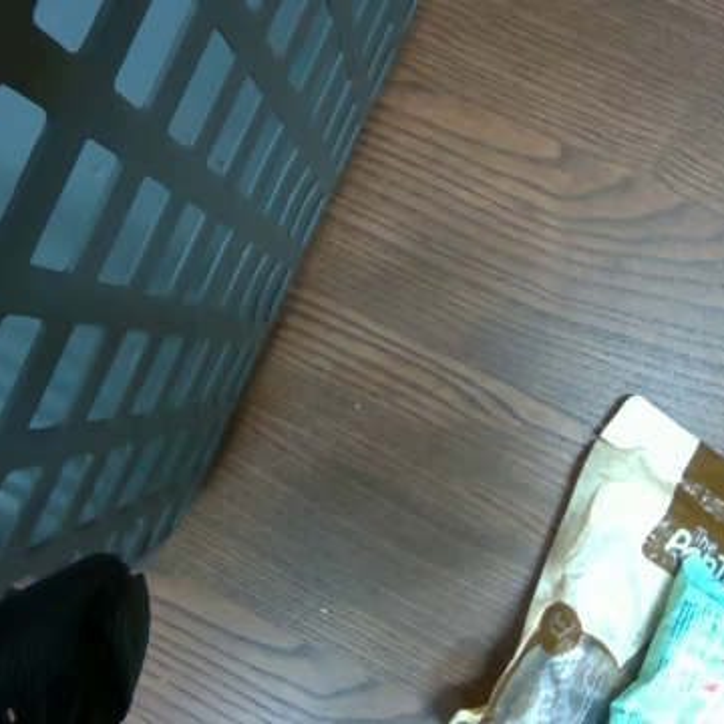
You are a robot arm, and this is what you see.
Along the gripper's pointing direction, would the grey slatted basket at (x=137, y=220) lie beyond a 0.04 meters advance?
Answer: yes
Along the approach direction, how far must the gripper still advance to reach the brown-and-cream snack bag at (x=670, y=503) in m? No need to be exact.
Answer: 0.18
Can you see if the brown-and-cream snack bag is left of the fingertips?
Answer: no
For alignment with the grey slatted basket, would you move the gripper left or right?
Answer: left
